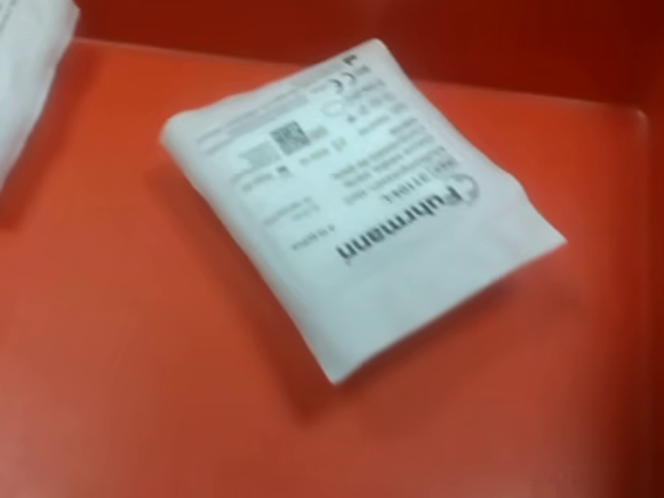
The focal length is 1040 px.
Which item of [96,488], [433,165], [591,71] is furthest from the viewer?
[591,71]

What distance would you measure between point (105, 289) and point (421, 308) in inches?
3.49

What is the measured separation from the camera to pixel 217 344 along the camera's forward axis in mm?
276

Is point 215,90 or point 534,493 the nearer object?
point 534,493

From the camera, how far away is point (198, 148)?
10.93 inches

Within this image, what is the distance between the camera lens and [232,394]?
0.883 ft

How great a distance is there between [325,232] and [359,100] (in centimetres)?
4.5

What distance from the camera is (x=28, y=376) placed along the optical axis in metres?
0.269

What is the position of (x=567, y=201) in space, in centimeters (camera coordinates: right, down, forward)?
(6.6, -1.3, 30.2)

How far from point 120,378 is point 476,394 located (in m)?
0.092

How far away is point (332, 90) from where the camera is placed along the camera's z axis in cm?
28.8

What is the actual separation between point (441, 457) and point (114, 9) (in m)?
0.165

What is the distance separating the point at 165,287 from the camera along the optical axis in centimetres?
28.4

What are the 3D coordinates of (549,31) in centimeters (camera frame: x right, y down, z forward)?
(6.0, -6.1, 29.9)

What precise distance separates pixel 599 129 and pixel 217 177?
118mm

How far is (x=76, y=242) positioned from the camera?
290 millimetres

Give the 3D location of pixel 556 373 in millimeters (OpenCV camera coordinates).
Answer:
(57, 32, 275)

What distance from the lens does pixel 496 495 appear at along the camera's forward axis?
0.258m

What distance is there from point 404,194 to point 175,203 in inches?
2.70

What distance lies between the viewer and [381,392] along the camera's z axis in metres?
0.271

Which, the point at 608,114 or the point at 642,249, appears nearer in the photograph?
the point at 642,249

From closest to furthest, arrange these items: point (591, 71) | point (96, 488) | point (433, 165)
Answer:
point (96, 488), point (433, 165), point (591, 71)

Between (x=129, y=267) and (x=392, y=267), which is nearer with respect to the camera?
(x=392, y=267)
